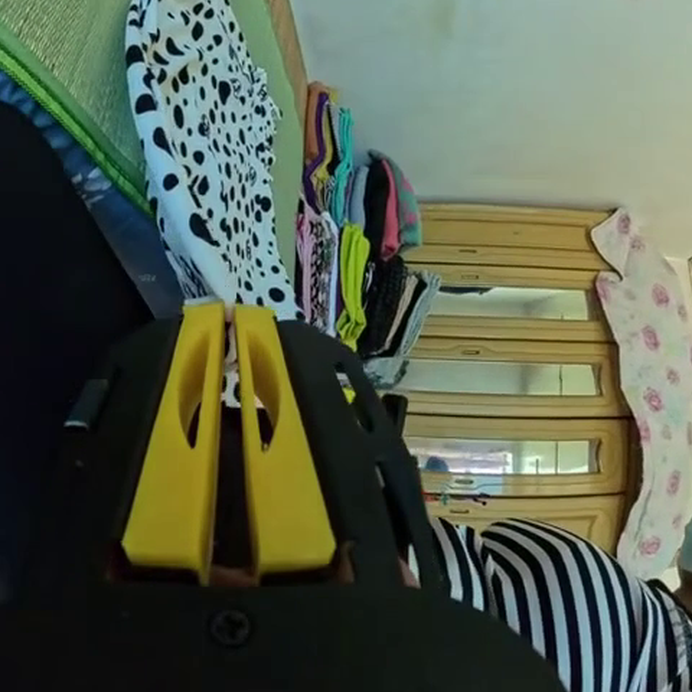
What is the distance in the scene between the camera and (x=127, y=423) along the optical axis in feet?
0.243

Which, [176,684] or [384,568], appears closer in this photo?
[176,684]

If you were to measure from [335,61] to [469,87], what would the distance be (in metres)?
0.492

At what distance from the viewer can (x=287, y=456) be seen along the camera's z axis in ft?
0.259

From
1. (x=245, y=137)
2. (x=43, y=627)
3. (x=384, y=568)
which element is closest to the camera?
(x=43, y=627)

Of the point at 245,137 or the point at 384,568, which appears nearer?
the point at 384,568

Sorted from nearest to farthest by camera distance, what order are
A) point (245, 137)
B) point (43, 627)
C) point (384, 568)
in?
point (43, 627), point (384, 568), point (245, 137)

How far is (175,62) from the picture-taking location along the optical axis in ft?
1.318

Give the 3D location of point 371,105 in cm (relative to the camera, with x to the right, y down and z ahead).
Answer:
(13.9, -89.7, 140.0)

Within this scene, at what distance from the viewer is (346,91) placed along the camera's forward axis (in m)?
1.322

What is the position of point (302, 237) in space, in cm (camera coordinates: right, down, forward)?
(-12.8, -33.7, 123.0)

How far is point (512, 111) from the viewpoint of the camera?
4.503 ft

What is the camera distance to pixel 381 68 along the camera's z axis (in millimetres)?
1209

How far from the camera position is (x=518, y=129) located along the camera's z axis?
146.3cm

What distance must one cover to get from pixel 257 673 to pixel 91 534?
3.6cm

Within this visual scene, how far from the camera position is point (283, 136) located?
3.428 ft

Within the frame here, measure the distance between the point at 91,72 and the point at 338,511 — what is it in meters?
0.380

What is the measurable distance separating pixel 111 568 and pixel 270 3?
1.255 meters

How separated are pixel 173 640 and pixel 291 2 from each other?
1365mm

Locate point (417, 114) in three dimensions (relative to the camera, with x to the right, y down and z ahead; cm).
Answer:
(32.0, -87.7, 144.1)

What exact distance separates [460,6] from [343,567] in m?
1.394

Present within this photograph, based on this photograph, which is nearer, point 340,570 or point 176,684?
point 176,684

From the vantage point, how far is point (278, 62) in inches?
38.08
